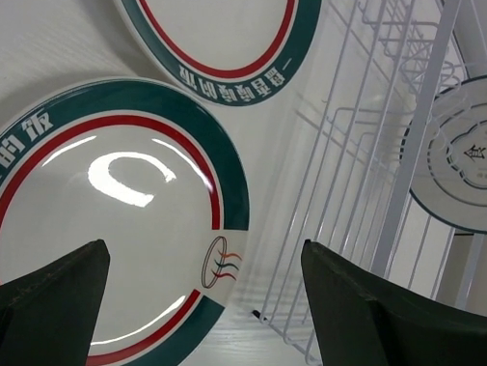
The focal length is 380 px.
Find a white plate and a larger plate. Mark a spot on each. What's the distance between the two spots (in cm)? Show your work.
White plate: at (470, 180), depth ≈ 44.9 cm
Larger plate: at (122, 162), depth ≈ 22.9 cm
Offset in the image plane ≈ 35.9 cm
Depth offset = 44.9 - 22.9 = 22.0 cm
Total distance = √(offset in the image plane² + depth offset²) = √(35.9² + 22.0²) = 42.1 cm
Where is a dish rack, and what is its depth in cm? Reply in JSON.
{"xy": [343, 178], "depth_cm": 43.2}
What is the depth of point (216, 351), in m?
0.33
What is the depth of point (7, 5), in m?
0.17
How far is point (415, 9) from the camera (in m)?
0.49
